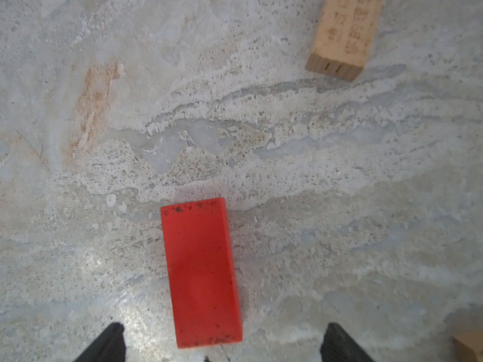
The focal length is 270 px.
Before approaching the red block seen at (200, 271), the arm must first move 12 mm left and 2 mm up.
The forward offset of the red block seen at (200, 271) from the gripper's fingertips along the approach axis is 29 mm.
